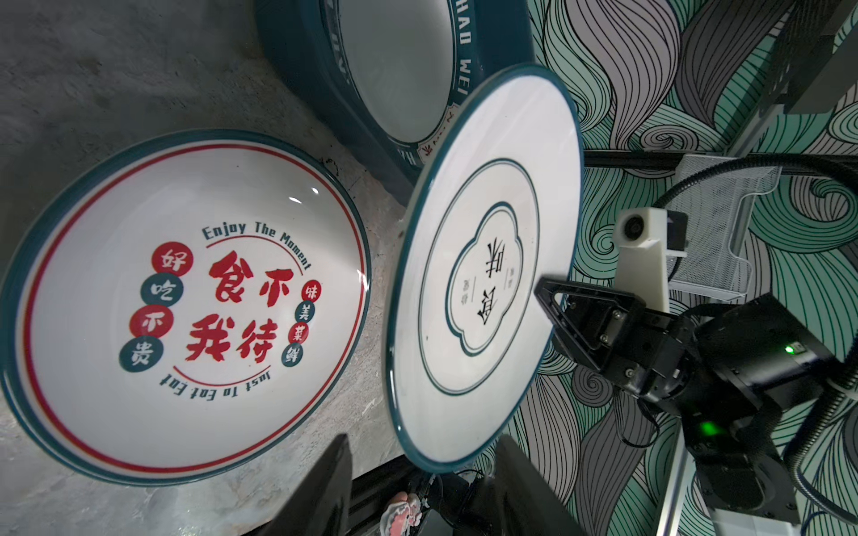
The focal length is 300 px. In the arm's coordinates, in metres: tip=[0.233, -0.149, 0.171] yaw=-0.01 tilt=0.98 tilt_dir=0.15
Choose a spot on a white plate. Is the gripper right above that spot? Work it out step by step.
White plate: pixel (186, 285)
Going straight down, the gripper lands at: (197, 318)
Gap right in the picture ≈ -0.001 m
Gap up in the picture ≈ 0.020 m
Picture right, in the arm's axes = (cos(yaw), sin(yaw)) = (cos(-0.01), sin(-0.01)) = (1.000, -0.010)
Picture up, in the arm's axes = (-sin(yaw), cos(yaw)) = (0.010, 1.000)
Move = gap right × picture right + gap up × picture up = -0.001 × (1.000, -0.010) + 0.020 × (0.010, 1.000) = (-0.001, 0.020) m
Target = tip + move = (0.233, -0.149) + (-0.001, 0.020) = (0.232, -0.129) m
Length of the move = √((-0.001)² + 0.020²) = 0.02002 m
Lined up (within 0.02 m)? 0.02002 ≥ 0.02, so no
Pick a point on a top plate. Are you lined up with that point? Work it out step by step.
Top plate: pixel (496, 199)
Going straight down, the gripper lands at: (197, 318)
Gap right in the picture ≈ 0.094 m
Gap up in the picture ≈ 0.063 m
Picture right, in the arm's axes = (cos(yaw), sin(yaw)) = (cos(-0.01), sin(-0.01)) = (1.000, -0.010)
Picture up, in the arm's axes = (-sin(yaw), cos(yaw)) = (0.010, 1.000)
Move = gap right × picture right + gap up × picture up = 0.094 × (1.000, -0.010) + 0.063 × (0.010, 1.000) = (0.095, 0.062) m
Target = tip + move = (0.233, -0.149) + (0.095, 0.062) = (0.328, -0.087) m
Length of the move = √(0.095² + 0.062²) = 0.113 m
Lined up (within 0.02 m)? 0.113 ≥ 0.02, so no
